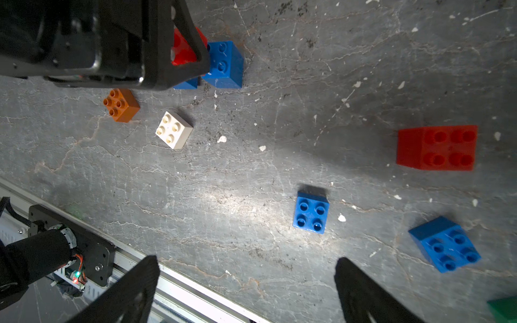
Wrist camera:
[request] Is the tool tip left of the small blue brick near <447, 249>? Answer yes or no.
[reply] Yes.
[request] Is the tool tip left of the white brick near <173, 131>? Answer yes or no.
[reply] No.
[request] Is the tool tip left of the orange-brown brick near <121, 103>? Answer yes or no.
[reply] No.
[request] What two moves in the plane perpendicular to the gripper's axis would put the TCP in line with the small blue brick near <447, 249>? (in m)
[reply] The in-plane displacement from the gripper axis to the small blue brick near <447, 249> amounts to 0.173 metres right and 0.047 metres down.
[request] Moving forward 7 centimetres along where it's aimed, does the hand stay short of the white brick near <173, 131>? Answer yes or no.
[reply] Yes.
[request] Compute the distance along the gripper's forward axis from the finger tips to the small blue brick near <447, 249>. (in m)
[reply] That'd be 0.048 metres.
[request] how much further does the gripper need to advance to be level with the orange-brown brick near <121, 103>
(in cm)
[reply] 17.6 centimetres ahead.
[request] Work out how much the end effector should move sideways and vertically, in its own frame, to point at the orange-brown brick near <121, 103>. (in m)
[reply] It's 0.167 metres left and 0.046 metres up in the gripper's frame.
